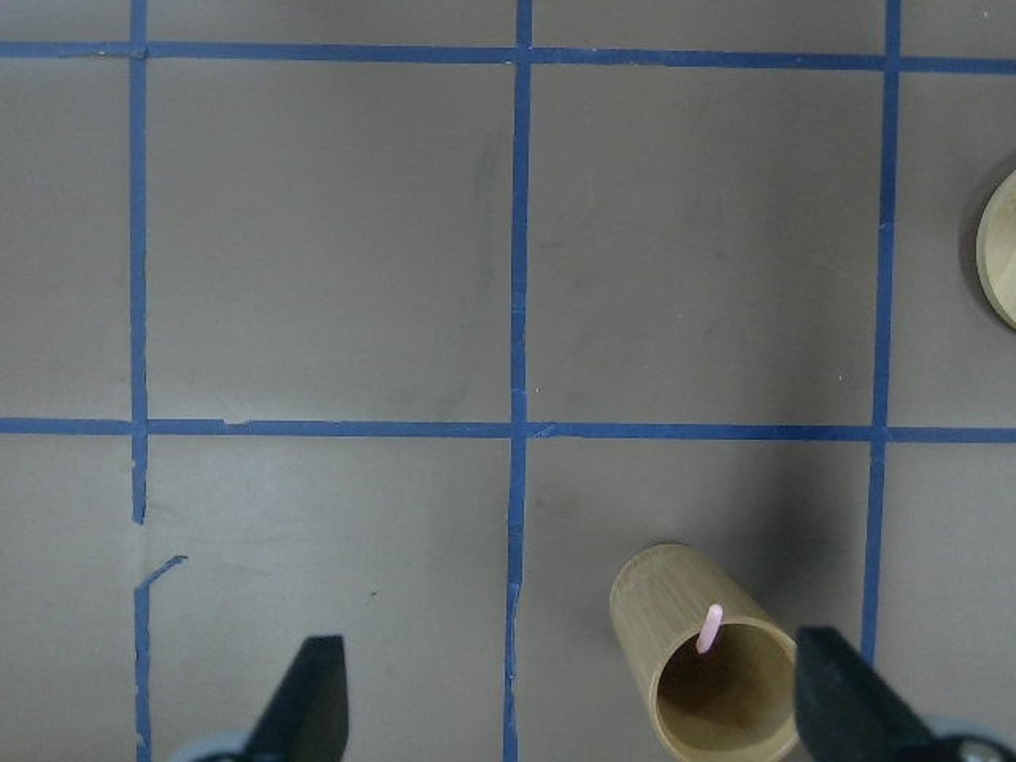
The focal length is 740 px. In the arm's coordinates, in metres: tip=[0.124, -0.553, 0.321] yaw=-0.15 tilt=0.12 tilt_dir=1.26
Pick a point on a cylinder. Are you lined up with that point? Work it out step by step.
Cylinder: pixel (721, 702)
Where the gripper would land: (522, 471)
Offset right in the image ≈ 0.111 m
Offset up in the image ≈ -0.130 m
Image right, in the arm's axes = (cos(yaw), sin(yaw)) = (cos(-0.15), sin(-0.15)) = (0.989, -0.149)
Image up, in the arm's axes = (-sin(yaw), cos(yaw)) = (0.149, 0.989)
Move = offset right * image right + offset up * image up = 0.111 * (0.989, -0.149) + (-0.130) * (0.149, 0.989) = (0.090, -0.145) m
Target = tip + move = (0.124, -0.553) + (0.090, -0.145) = (0.214, -0.698) m
Length of the move = sqrt(0.090^2 + (-0.145)^2) = 0.171 m
Lined up (within 0.02 m)? 0.171 >= 0.02, so no
